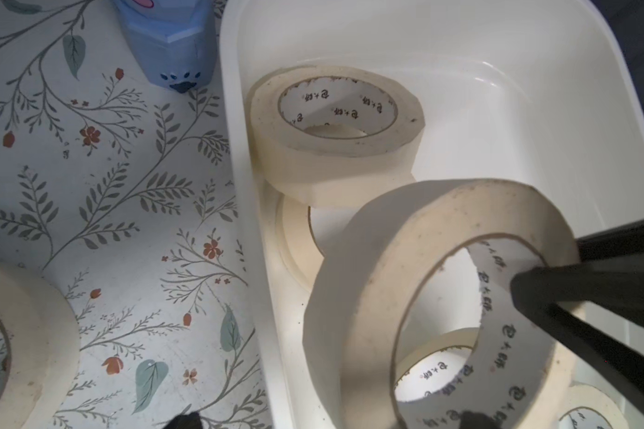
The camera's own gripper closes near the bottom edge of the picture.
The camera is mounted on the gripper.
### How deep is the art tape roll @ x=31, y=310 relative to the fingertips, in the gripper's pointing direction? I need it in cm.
8.0 cm

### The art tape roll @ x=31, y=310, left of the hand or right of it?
left

